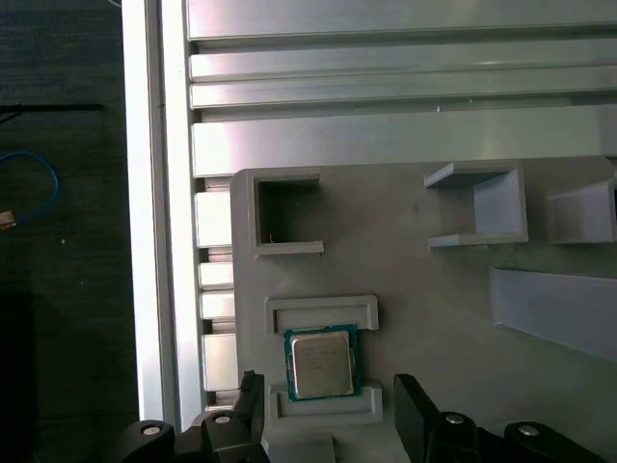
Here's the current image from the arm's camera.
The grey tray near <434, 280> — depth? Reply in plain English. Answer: Approximately 0.209 metres.
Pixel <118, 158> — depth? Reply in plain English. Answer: Approximately 1.053 metres.
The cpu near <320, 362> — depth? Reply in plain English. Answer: Approximately 0.192 metres.
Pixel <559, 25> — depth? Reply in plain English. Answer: Approximately 0.223 metres.
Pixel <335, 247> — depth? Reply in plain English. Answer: Approximately 0.208 metres.
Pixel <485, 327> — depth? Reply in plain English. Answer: Approximately 0.209 metres.
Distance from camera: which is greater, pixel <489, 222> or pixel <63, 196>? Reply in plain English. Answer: Pixel <63, 196> is the more distant one.
